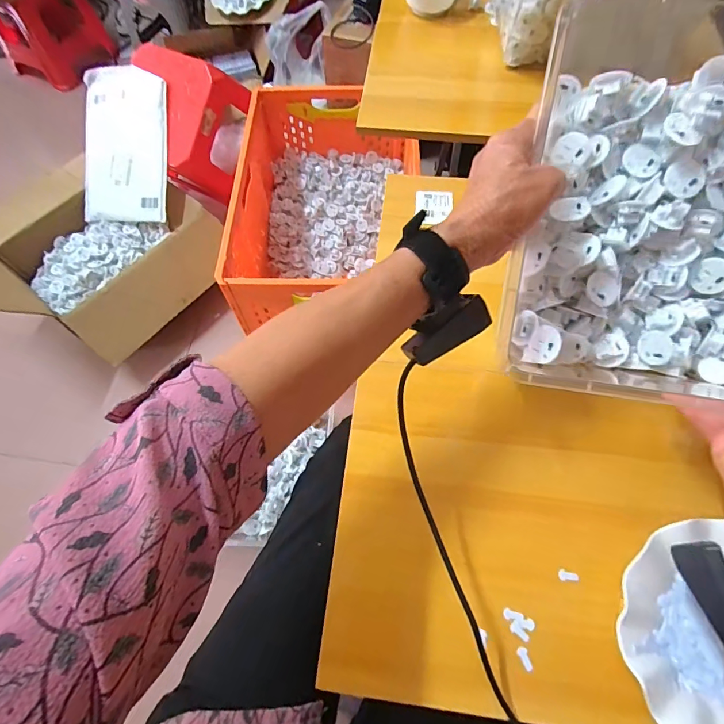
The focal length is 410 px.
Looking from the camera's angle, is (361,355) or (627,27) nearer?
(361,355)

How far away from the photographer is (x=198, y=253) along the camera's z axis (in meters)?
1.000

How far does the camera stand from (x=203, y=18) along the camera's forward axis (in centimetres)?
125.5

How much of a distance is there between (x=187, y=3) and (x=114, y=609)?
5.491 ft

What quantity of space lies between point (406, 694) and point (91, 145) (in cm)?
125.7

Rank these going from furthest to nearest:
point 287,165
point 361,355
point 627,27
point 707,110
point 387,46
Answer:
point 287,165 → point 387,46 → point 627,27 → point 707,110 → point 361,355

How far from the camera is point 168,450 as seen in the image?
0.665 feet

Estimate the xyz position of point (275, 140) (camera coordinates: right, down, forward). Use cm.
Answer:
(-23.6, -59.9, 112.3)

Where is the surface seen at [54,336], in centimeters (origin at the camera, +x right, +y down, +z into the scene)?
(-83.0, -6.9, 111.2)

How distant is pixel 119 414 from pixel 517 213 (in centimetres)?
27.9

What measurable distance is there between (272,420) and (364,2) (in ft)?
4.187

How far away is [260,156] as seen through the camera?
3.449ft

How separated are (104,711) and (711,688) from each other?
0.425m

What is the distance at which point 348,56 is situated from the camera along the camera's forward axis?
1.105 m

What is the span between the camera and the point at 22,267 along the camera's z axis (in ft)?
3.218

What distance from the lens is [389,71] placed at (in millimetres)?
822

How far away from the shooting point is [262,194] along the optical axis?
105.0cm

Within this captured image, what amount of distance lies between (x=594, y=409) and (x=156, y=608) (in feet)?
1.369

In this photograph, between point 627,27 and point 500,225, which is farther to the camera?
point 627,27

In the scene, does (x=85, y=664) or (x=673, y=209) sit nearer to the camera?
(x=85, y=664)

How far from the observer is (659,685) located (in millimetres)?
319

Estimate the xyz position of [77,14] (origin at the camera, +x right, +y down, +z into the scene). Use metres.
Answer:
(-0.994, -1.216, 1.444)

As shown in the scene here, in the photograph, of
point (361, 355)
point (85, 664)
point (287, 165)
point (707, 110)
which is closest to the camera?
point (85, 664)
